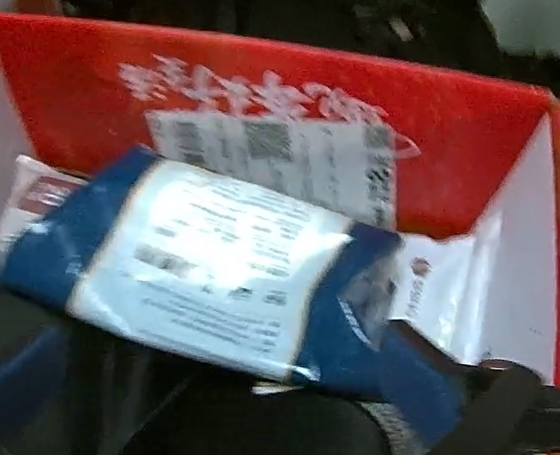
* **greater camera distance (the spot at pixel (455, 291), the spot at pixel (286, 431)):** the spot at pixel (455, 291)
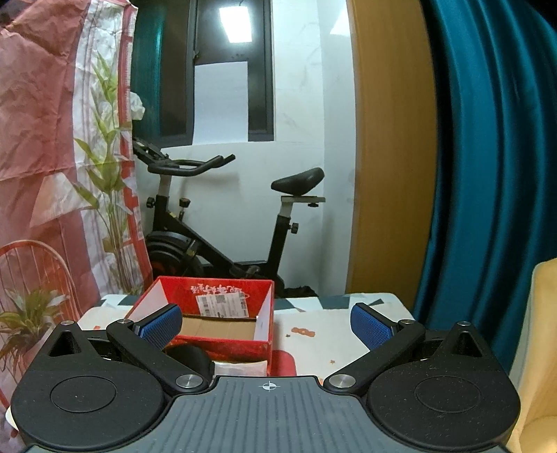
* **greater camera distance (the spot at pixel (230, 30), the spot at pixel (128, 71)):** the spot at pixel (230, 30)
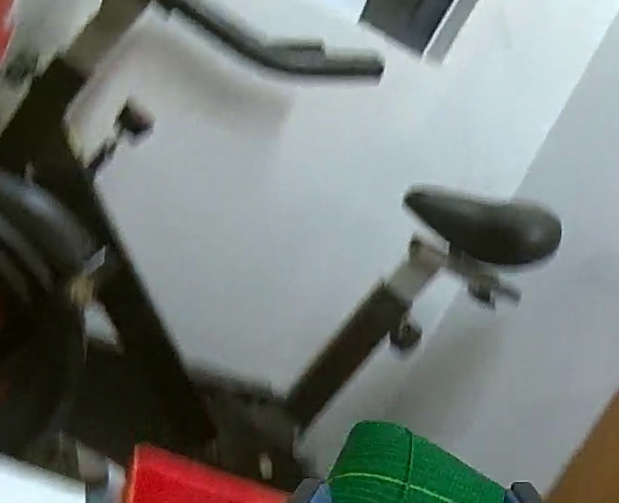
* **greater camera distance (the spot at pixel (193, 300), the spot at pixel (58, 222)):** the spot at pixel (193, 300)
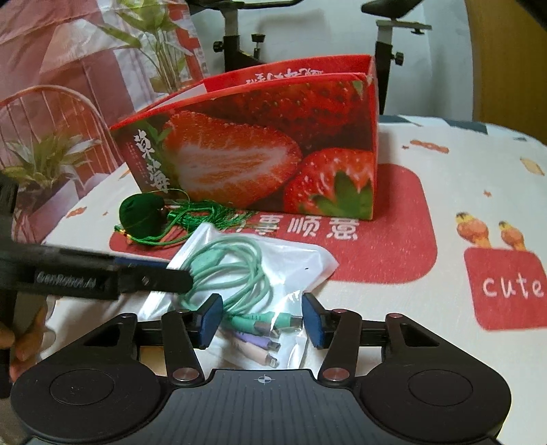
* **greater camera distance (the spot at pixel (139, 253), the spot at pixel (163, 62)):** the spot at pixel (163, 62)
